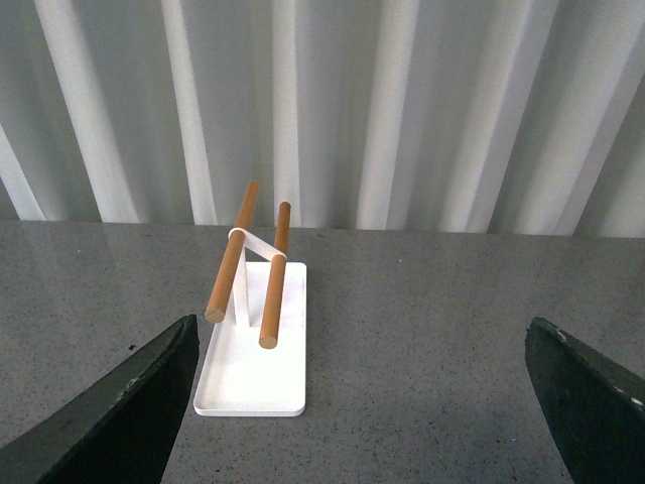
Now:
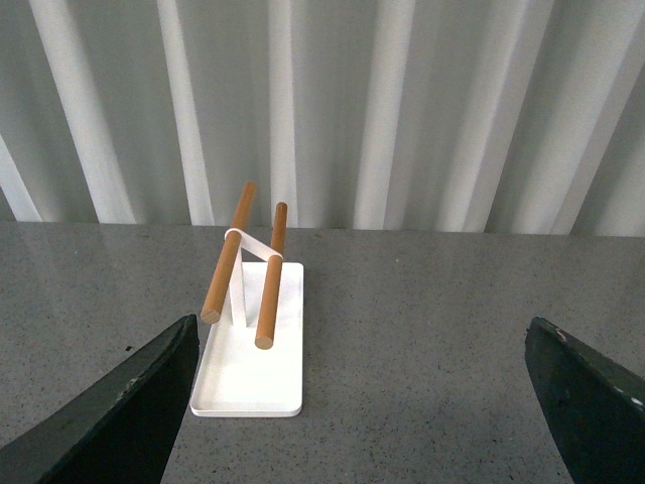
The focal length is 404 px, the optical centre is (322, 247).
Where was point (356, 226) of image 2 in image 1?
[359, 226]
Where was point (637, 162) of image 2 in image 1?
[641, 164]
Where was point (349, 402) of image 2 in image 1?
[352, 402]
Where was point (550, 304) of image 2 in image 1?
[553, 305]
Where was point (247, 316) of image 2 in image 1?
[250, 315]
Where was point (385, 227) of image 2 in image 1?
[388, 227]
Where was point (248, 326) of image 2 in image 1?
[251, 325]
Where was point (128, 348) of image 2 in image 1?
[131, 347]
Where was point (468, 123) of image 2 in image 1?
[471, 124]
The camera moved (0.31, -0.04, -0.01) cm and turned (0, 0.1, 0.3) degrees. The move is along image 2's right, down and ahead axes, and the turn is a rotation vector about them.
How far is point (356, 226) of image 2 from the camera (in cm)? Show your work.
In image 1: (359, 226)
Lens distortion: small
With the camera's turn undone = (359, 226) rotated by (0, -0.1, -0.3) degrees = (358, 226)
Shift in x = 358 - 356 = 2 px, too small to triangulate
Estimated depth: about 72.2 cm
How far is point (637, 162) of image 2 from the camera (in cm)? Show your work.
In image 1: (641, 164)
Lens distortion: small
With the camera's turn undone = (641, 164) rotated by (0, -0.1, -0.3) degrees = (639, 162)
Shift in x = 639 - 637 = 2 px, too small to triangulate
Estimated depth: about 67.1 cm
